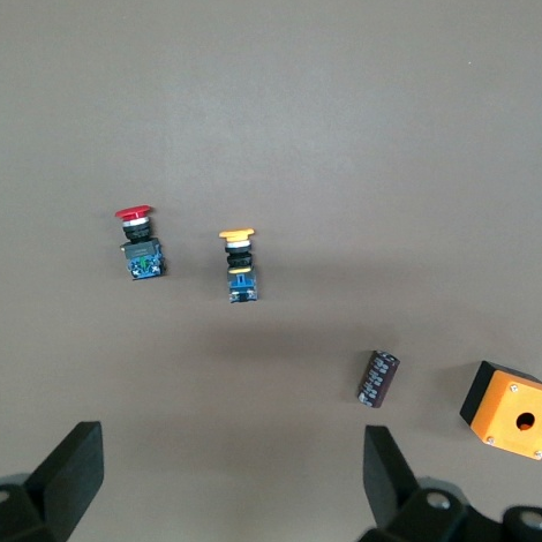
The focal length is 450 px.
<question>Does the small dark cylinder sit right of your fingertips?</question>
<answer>Yes</answer>
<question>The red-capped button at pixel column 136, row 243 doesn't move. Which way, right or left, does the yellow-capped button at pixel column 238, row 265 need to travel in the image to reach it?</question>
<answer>Left</answer>
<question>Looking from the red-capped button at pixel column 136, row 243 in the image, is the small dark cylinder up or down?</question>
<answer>Down</answer>
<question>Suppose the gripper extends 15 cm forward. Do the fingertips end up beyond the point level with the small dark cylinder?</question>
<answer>No</answer>
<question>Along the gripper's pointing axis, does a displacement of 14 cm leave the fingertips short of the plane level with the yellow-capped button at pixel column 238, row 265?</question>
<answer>Yes</answer>
